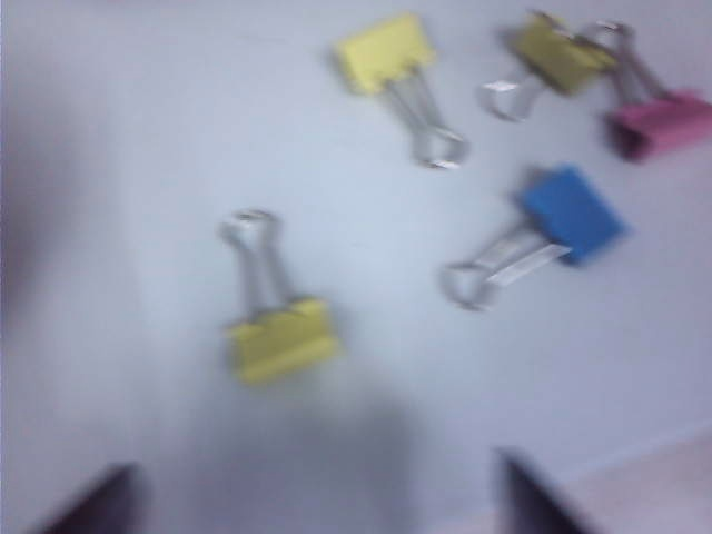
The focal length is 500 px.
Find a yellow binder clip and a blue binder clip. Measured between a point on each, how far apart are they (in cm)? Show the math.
Yellow binder clip: at (280, 342), depth ~ 12.9 cm
Blue binder clip: at (570, 214), depth ~ 13.5 cm
Offset in the image plane ~ 8.3 cm
Depth offset = 13.5 - 12.9 = 0.6 cm
Total distance = sqrt(offset in the image plane**2 + depth offset**2) = sqrt(8.3**2 + 0.6**2) = 8.3 cm
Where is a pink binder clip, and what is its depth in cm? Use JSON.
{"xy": [663, 122], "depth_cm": 14.0}
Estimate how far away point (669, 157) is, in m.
0.14
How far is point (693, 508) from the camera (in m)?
0.12
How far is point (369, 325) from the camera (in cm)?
13.4
